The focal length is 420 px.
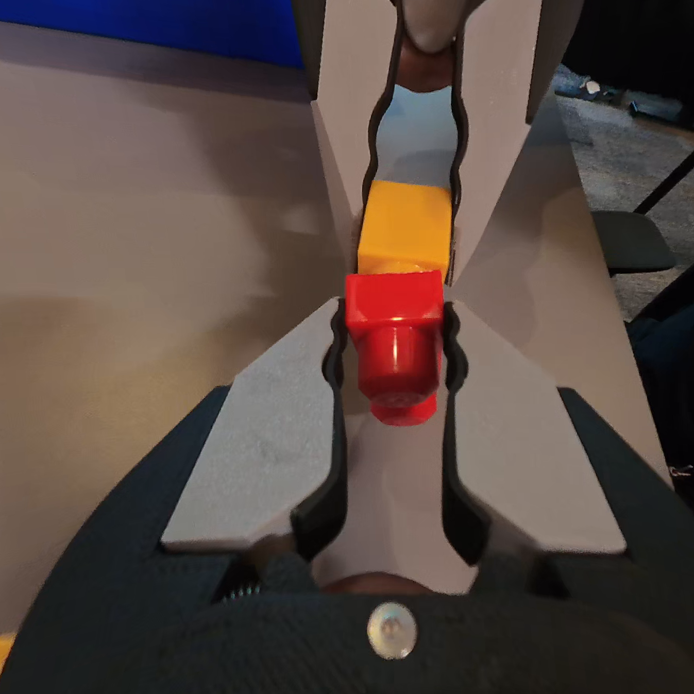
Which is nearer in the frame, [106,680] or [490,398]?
[106,680]

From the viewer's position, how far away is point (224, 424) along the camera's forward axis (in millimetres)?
87

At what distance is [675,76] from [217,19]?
32.6 centimetres

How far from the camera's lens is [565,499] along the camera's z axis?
0.066m

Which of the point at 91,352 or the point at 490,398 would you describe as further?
the point at 91,352

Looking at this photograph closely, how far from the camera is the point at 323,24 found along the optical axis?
0.140m

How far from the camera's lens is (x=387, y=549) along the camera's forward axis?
6.97 inches

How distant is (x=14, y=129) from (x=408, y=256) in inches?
9.85

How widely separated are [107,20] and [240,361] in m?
0.257

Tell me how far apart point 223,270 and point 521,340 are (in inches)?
6.77

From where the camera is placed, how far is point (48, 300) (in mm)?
210

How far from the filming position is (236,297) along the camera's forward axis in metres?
0.223

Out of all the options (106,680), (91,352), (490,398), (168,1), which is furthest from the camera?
(168,1)

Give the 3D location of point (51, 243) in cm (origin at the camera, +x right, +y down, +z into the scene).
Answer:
(-14.3, -5.1, 22.4)

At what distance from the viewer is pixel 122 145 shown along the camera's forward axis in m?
0.259

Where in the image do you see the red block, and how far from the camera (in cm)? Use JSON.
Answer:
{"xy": [394, 328], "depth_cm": 12.8}

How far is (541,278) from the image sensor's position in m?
0.258

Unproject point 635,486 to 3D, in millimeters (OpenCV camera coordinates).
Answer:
(50, 24, 66)
